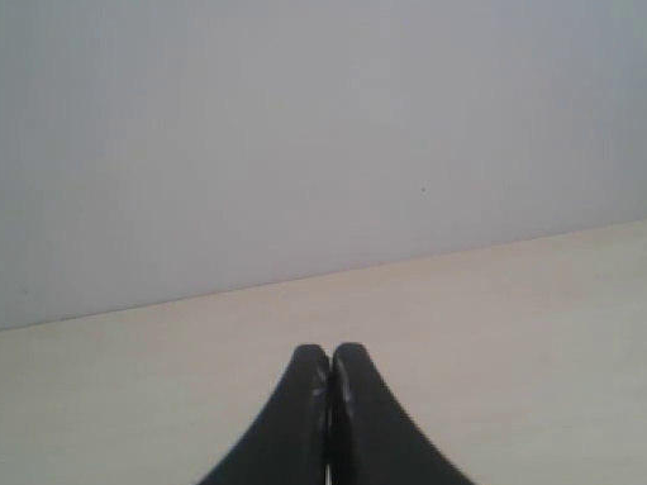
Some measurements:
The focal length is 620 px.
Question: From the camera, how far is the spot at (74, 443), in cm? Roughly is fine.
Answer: Close to 50 cm.

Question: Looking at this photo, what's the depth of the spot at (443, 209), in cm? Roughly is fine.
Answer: Estimated at 66 cm.

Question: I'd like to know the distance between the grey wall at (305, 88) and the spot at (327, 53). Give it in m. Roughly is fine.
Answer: About 0.04 m apart.

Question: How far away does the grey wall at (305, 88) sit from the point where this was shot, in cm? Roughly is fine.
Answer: I'd say 60 cm.

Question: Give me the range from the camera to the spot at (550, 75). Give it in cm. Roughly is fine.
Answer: I'd estimate 59 cm.

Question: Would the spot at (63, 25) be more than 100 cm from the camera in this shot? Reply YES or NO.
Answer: NO

